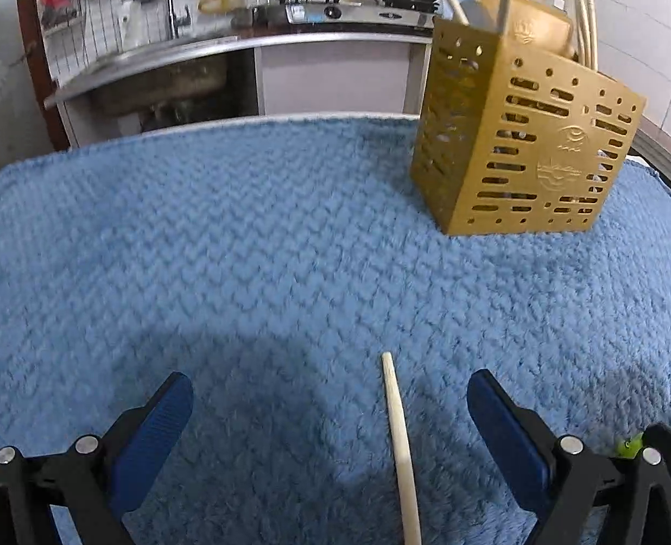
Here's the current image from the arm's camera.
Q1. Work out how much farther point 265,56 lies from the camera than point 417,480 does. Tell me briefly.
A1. Compared with point 417,480, point 265,56 is farther from the lens by 68.2 cm.

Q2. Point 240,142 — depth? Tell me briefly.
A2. From where the picture was taken, point 240,142 is about 28.1 cm away.

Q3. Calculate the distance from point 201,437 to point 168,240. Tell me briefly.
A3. The segment joining point 201,437 and point 168,240 has a length of 12.6 cm.

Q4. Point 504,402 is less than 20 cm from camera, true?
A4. yes

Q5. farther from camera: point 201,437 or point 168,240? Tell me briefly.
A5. Depth comparison of point 201,437 and point 168,240: the farther is point 168,240.

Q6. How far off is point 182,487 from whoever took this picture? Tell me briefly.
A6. The estimated depth of point 182,487 from the camera is 10.1 cm.

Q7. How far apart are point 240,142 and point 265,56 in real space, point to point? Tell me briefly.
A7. The estimated distance from point 265,56 to point 240,142 is 71.7 cm.

